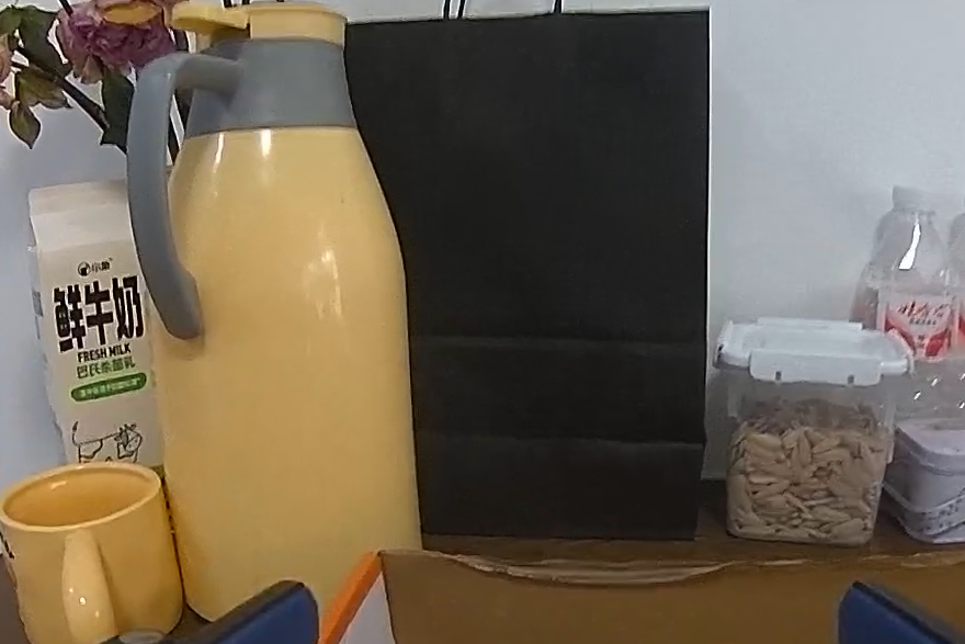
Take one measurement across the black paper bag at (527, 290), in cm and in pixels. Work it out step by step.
Real span ≈ 32.7 cm
Opposite edges: (527, 17), (527, 534)
Apparent span = 534 - 17 = 517 px
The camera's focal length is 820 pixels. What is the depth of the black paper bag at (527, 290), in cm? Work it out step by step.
Distance = focal length × real span / apparent span = 820 × 32.7 / 517 = 51.9 cm
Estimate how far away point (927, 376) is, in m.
0.557
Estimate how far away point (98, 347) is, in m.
0.445
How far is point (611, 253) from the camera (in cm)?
48.7
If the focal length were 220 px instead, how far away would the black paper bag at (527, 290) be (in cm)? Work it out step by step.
Distance = focal length × real span / apparent span = 220 × 32.7 / 517 = 13.9 cm
